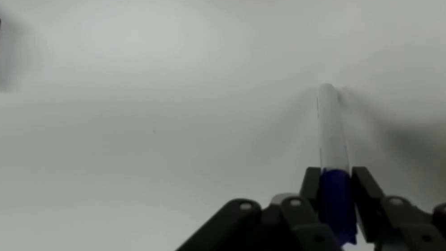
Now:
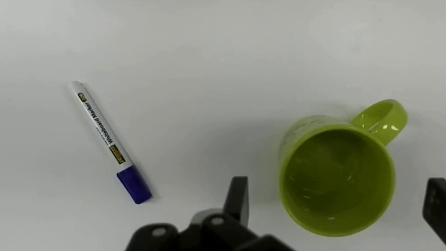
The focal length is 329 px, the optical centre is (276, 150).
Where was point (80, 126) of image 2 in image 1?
[221, 150]
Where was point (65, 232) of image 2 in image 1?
out of view
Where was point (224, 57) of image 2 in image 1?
[380, 44]
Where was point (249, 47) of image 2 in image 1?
[415, 22]
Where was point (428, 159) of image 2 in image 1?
out of view
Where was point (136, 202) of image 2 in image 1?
hidden
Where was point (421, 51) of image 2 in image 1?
out of view
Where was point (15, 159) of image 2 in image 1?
[166, 190]
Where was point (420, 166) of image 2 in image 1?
out of view
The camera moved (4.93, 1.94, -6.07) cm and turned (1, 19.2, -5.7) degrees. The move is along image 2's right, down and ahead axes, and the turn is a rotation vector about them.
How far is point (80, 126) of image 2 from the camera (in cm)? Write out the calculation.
Match in image 1: (221, 150)
Lens distortion: small
Without the rotation = (221, 150) rotated by (-1, -19.2, 5.7) degrees = (96, 144)
Disparity in y = 144 − 126 = 18 px
Pixels from centre = 144 − 150 = -6 px
Depth = (focal length × move down − pixels from centre × move ahead) ÷ disparity = (329 × 1.94 − (-6) × (-6.07)) ÷ 18 = (638.26 − 36.42) ÷ 18 = 601.84 ÷ 18 = 33.4 cm
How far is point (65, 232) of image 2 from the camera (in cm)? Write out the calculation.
Match in image 1: out of view, so can't triangulate
Estimated depth ≈ 34.9 cm
